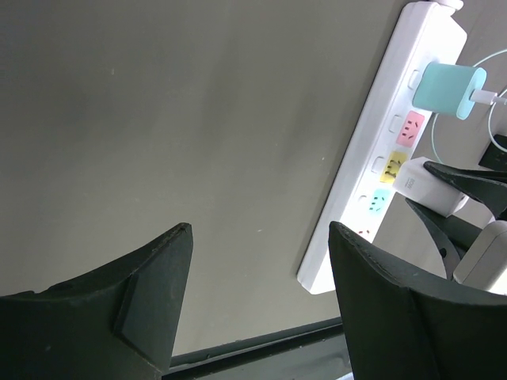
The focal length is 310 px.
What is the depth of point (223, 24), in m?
0.194
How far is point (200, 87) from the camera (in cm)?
20.3
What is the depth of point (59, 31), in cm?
15.1
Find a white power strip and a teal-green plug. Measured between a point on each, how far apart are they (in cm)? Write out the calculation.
White power strip: pixel (426, 36), depth ~ 26.4 cm
Teal-green plug: pixel (446, 87), depth ~ 26.8 cm
Gap in the image plane ~ 4.7 cm
Depth gap = 26.8 - 26.4 = 0.4 cm
Distance = sqrt(gap in the image plane**2 + depth gap**2) = sqrt(4.7**2 + 0.4**2) = 4.7 cm
